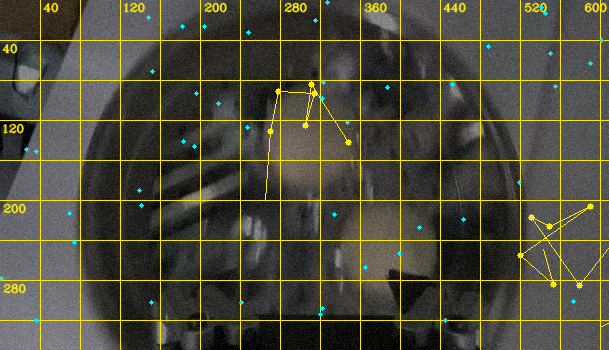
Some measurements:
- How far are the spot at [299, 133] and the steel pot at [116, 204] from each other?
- 144 millimetres
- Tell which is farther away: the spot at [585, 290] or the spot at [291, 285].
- The spot at [585, 290]
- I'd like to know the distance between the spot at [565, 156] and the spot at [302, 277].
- 426 millimetres
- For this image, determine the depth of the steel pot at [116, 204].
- 284 millimetres
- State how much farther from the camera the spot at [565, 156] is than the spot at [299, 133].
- 241 millimetres
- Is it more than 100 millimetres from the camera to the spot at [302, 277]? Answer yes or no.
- Yes
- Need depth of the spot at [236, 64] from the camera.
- 332 millimetres
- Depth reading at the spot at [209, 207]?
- 315 millimetres
